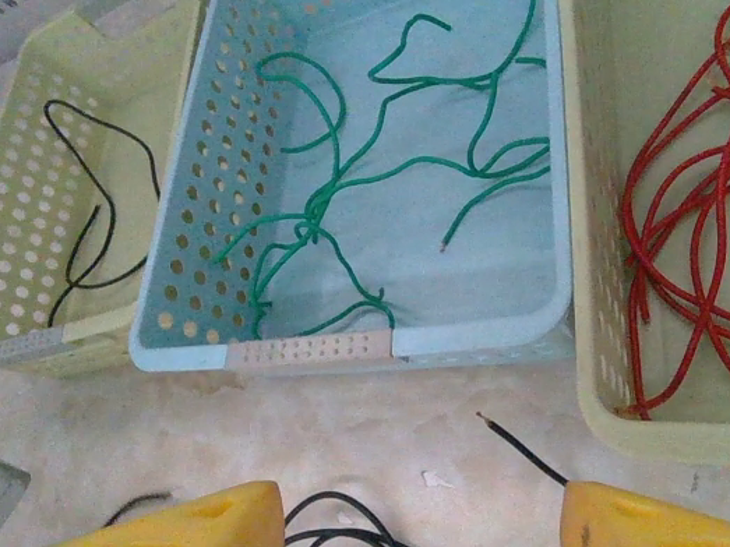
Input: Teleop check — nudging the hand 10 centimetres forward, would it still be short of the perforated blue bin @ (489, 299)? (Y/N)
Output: Y.
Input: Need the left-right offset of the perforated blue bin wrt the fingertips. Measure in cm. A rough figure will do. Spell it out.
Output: Right: four centimetres.
